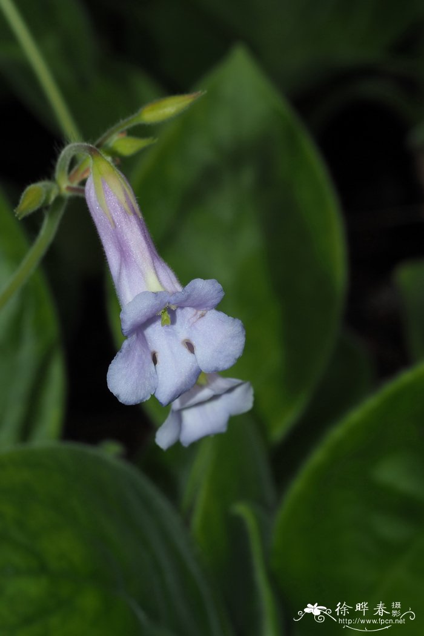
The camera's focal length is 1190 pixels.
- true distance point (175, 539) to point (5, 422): 1.6 in
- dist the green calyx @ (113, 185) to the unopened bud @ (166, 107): 0.6 in
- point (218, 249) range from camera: 8.7 in
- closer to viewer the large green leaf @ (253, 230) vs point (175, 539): point (175, 539)
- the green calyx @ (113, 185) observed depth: 6.1 in
